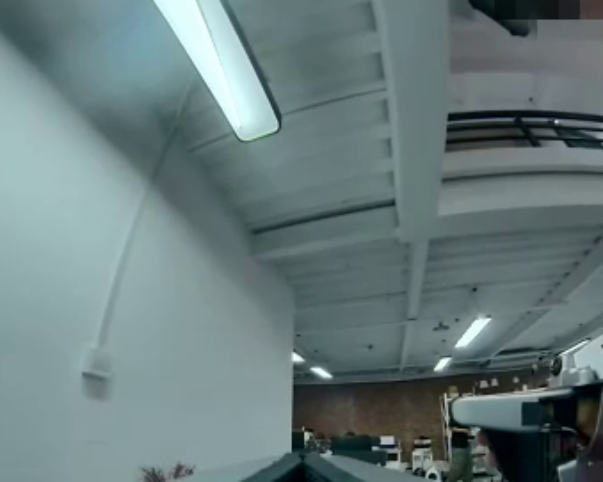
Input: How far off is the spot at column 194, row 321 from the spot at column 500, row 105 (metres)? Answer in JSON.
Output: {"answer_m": 2.63}
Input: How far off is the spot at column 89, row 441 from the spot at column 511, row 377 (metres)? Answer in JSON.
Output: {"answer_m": 6.74}
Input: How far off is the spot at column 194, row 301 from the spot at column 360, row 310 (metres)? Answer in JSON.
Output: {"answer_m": 2.61}
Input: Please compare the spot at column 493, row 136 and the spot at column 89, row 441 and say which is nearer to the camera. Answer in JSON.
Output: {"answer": "spot at column 89, row 441"}
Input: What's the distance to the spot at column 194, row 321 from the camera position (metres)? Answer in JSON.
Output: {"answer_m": 1.31}
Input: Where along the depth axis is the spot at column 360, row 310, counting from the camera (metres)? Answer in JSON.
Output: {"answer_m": 3.49}
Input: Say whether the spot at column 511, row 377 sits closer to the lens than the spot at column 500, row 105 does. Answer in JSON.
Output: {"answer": false}
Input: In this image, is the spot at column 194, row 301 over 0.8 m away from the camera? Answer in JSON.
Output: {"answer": true}
